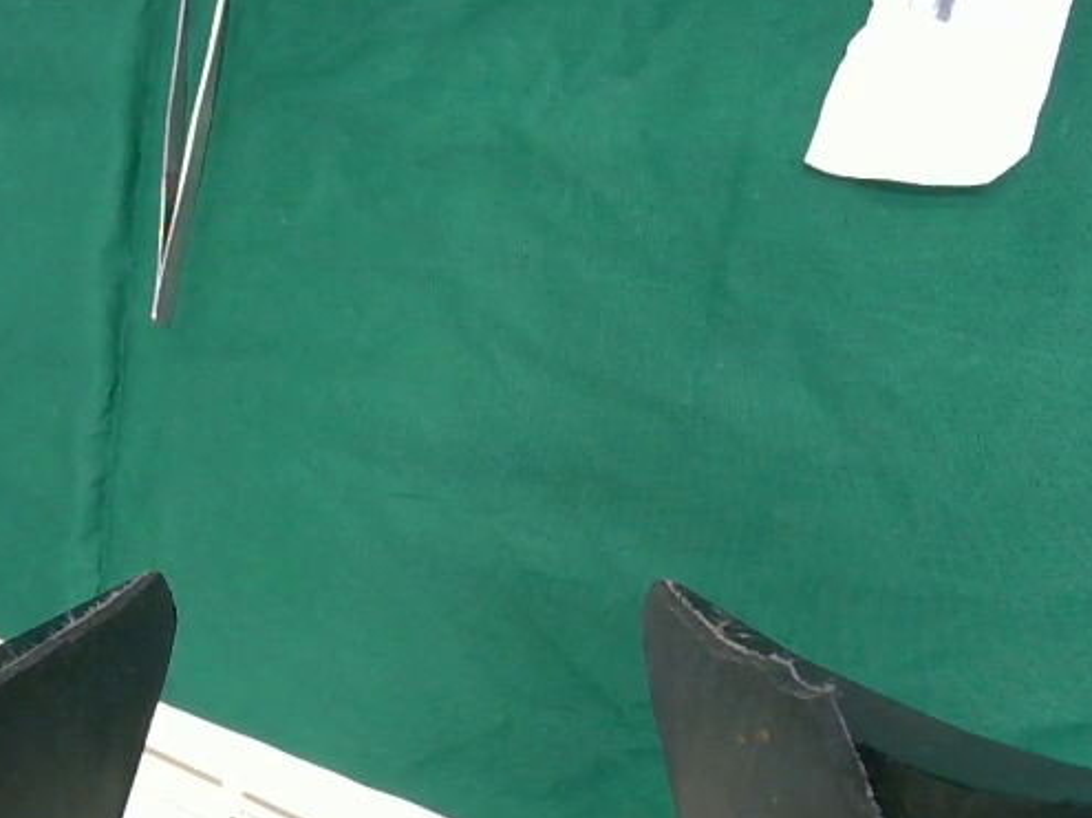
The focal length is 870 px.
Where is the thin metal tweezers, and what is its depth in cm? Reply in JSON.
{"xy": [184, 157], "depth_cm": 32.5}
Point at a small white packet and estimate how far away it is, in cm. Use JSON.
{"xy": [934, 102], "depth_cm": 22.6}
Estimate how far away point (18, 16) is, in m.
0.347
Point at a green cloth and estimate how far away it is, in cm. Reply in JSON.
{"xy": [537, 342], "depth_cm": 28.1}
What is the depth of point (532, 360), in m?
0.283
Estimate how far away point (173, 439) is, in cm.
34.6
